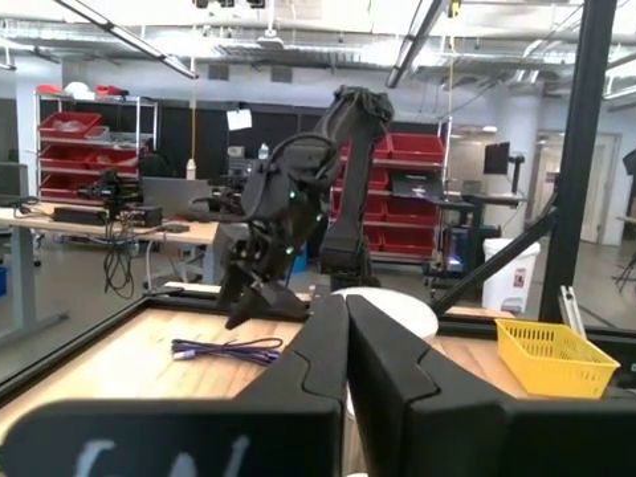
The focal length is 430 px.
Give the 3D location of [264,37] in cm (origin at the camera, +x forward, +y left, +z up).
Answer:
(464.0, 58.7, 217.8)

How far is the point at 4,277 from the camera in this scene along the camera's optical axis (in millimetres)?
3076

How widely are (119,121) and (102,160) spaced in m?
0.521

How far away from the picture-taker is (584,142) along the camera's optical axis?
702 mm

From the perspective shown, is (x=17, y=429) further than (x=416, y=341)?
No

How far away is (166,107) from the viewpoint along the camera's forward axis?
4.833 metres

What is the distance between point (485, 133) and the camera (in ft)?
15.582

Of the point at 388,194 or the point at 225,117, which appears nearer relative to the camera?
the point at 388,194

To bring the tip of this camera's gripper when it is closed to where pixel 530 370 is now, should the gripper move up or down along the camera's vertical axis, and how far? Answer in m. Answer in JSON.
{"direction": "down", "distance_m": 0.151}

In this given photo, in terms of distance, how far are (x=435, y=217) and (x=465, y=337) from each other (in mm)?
3594

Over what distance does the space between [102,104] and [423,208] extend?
145.98 inches

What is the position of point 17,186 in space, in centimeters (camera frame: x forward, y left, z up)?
(364.6, 261.7, 45.7)

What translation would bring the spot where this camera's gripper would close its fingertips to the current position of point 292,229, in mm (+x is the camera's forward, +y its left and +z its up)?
(446, 42, 31)

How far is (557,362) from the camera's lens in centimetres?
54.7

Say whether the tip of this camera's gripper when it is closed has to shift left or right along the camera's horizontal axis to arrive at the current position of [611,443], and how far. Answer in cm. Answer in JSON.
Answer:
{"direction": "right", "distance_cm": 1.7}

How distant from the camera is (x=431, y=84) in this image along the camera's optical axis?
16.269 ft

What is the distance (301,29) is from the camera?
4.583m

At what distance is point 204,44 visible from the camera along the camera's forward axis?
4.904 meters

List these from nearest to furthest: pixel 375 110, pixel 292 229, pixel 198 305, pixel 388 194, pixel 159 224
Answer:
pixel 292 229 → pixel 375 110 → pixel 198 305 → pixel 159 224 → pixel 388 194

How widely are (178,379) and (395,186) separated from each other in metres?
3.861

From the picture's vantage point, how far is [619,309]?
3.517 meters

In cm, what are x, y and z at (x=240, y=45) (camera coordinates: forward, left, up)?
(487.0, 88.9, 219.8)

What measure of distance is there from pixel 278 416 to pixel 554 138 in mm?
5563

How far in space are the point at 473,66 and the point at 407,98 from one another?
810mm

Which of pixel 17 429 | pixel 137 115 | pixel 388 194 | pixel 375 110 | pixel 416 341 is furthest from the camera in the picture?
pixel 137 115

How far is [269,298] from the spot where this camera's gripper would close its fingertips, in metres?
0.428
